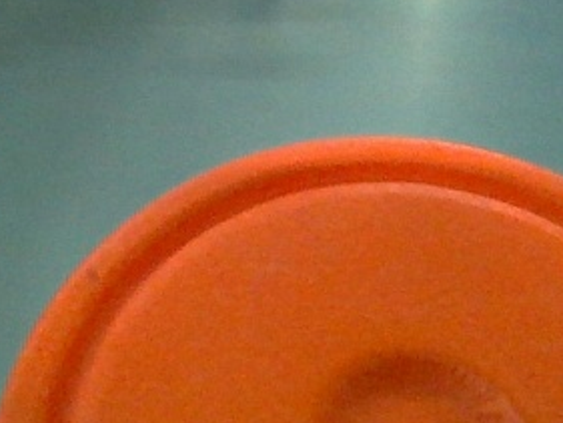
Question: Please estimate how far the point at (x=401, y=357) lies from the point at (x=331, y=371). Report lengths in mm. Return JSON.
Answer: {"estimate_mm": 7}

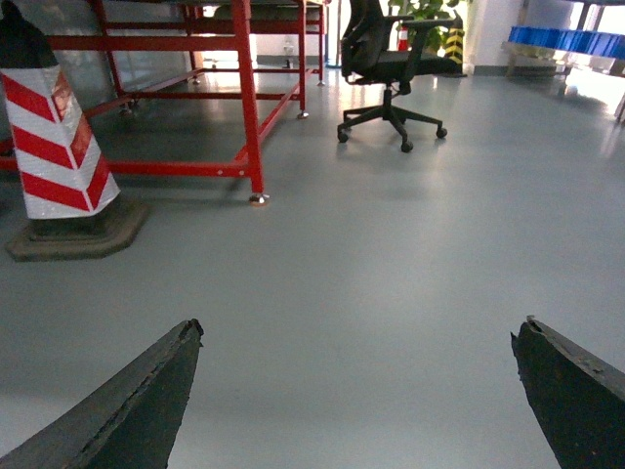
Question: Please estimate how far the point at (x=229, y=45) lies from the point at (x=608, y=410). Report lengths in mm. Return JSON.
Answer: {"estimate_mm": 1342}

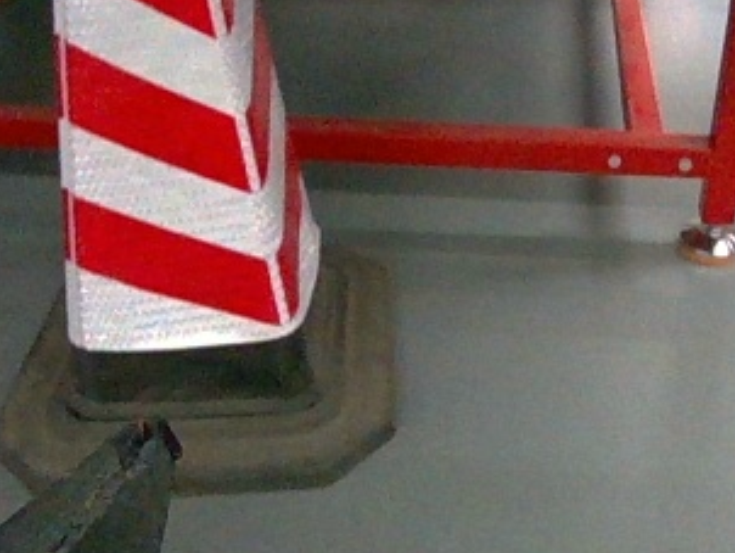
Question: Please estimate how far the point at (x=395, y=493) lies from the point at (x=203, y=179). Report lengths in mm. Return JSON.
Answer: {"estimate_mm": 322}

